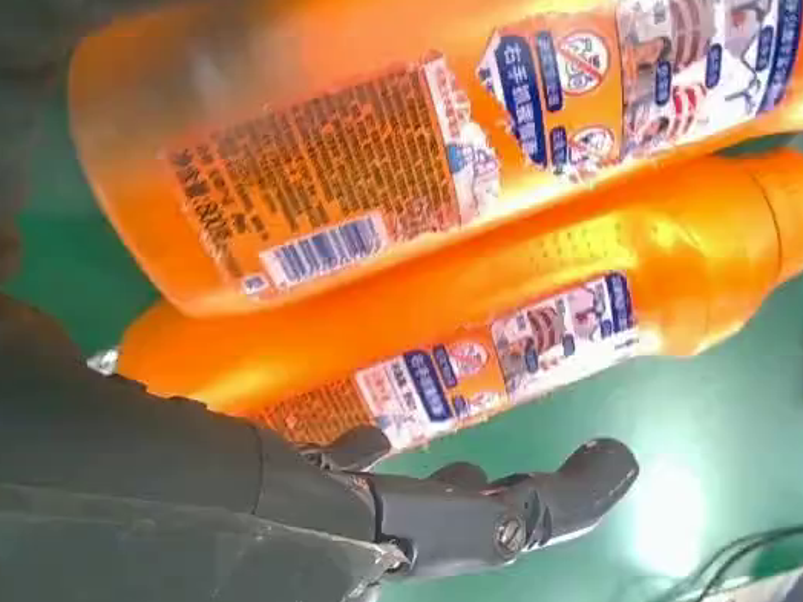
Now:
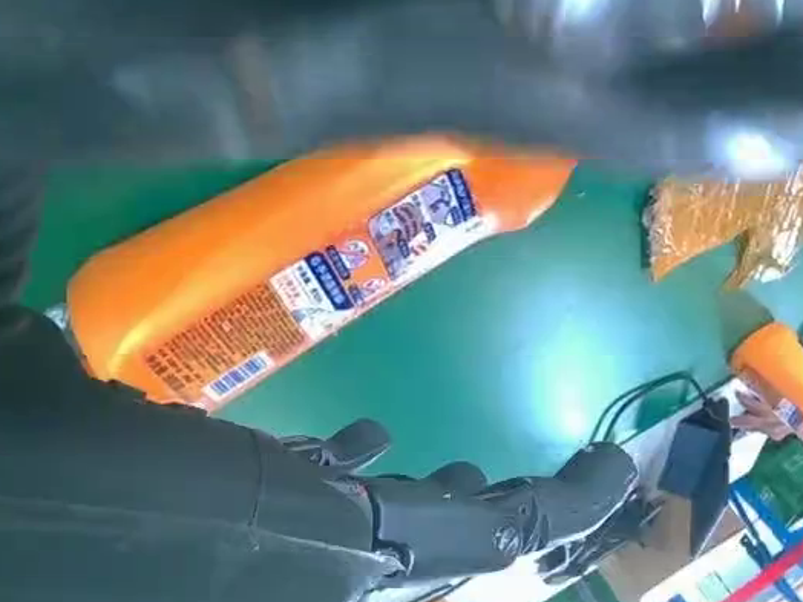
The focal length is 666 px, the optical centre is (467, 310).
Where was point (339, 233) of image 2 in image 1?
[453, 332]
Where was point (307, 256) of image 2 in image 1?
[407, 353]
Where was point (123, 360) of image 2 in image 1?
hidden
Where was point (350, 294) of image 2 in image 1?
[452, 406]
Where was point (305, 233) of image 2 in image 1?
[411, 325]
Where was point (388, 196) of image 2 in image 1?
[525, 295]
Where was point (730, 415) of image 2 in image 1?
out of view
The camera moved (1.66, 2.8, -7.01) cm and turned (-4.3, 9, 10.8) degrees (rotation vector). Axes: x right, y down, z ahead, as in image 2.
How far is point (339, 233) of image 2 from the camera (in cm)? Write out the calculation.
In image 1: (453, 332)
Lens distortion: small
Without the rotation = (453, 332) rotated by (4.3, -9, -10.8) degrees = (347, 294)
Disparity in y = 294 - 233 = 61 px
Pixels from centre = 294 - 310 = -16 px
Depth = (focal length * move down - pixels from centre * move ahead) / disparity = (666 * 2.8 - (-16) * (-7.01)) / 61 = (1864.8 - 112.16) / 61 = 1752.64 / 61 = 28.7 cm
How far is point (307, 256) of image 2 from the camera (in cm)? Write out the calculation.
In image 1: (407, 353)
Lens distortion: small
Without the rotation = (407, 353) rotated by (4.3, -9, -10.8) degrees = (305, 324)
Disparity in y = 324 - 256 = 68 px
Pixels from centre = 324 - 310 = 14 px
Depth = (focal length * move down - pixels from centre * move ahead) / disparity = (666 * 2.8 - 14 * (-7.01)) / 68 = (1864.8 - (-98.14)) / 68 = 1962.94 / 68 = 28.9 cm
